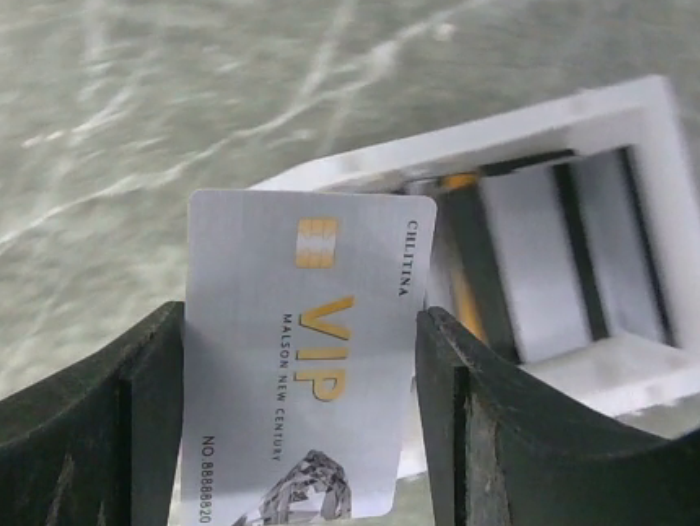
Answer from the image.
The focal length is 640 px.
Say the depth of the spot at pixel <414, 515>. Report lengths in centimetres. Roughly 31.7 centimetres.
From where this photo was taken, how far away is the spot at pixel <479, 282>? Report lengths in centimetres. About 29.4 centimetres from the camera.
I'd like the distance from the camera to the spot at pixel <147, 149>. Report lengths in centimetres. The spot at pixel <147, 149> sits about 30.6 centimetres away.
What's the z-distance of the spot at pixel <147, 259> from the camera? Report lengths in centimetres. Estimated at 30.7 centimetres.
